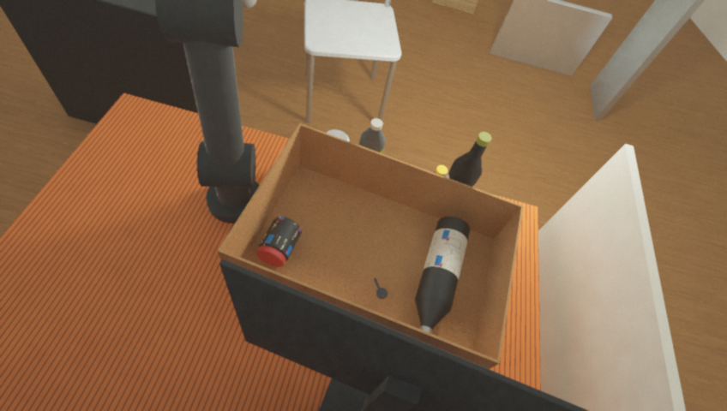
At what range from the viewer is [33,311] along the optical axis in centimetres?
88.8

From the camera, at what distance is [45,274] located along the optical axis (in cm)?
93.4

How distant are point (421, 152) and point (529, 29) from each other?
1160mm

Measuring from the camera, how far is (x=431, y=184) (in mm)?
1069

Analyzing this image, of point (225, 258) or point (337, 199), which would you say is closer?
point (225, 258)

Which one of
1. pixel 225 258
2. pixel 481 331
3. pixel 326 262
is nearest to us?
pixel 225 258

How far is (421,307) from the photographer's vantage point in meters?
0.952

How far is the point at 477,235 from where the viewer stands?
115.6 centimetres

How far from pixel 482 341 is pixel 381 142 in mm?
546

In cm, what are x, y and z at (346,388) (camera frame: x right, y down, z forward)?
(-3.6, 39.1, 88.5)

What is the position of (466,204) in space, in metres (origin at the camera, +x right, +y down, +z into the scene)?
(0.270, -0.003, 1.082)

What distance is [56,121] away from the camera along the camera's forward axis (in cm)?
197.4

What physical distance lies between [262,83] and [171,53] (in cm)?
81.2

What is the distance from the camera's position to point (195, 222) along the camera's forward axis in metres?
1.057

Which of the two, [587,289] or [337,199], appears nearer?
[587,289]

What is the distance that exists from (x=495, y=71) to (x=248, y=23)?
1604 millimetres

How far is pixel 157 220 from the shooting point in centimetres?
104.5
